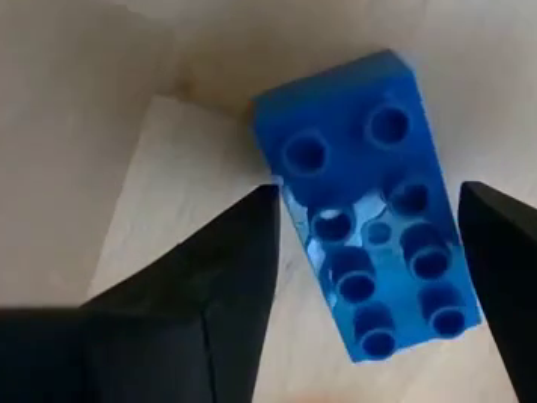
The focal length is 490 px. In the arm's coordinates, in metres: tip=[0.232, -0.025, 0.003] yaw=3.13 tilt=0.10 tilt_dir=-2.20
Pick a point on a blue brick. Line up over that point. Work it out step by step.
Blue brick: pixel (368, 222)
Spot straight below the gripper: (366, 216)
Error right in the image ≈ 0.000 m
Error up in the image ≈ 0.000 m
Image right, in the arm's axes = (cos(yaw), sin(yaw)) = (cos(3.13), sin(3.13)) = (-1.000, 0.012)
Image up, in the arm's axes = (-sin(yaw), cos(yaw)) = (-0.012, -1.000)
Move = error right × image right + error up × image up = 0.000 × (-1.000, 0.012) + 0.000 × (-0.012, -1.000) = (0.000, 0.000) m
Target = tip + move = (0.232, -0.025) + (0.000, 0.000) = (0.232, -0.025) m
Length of the move = √(0.000² + 0.000²) = 0.000 m
Lined up already (within 0.02 m)? 0.000 < 0.02, so yes
